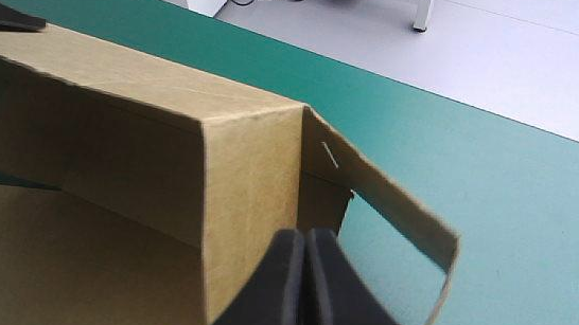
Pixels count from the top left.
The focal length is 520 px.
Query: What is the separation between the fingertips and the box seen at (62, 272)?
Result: 36.8 centimeters
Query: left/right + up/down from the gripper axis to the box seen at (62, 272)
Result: left by 19.2 centimeters, down by 18.6 centimeters
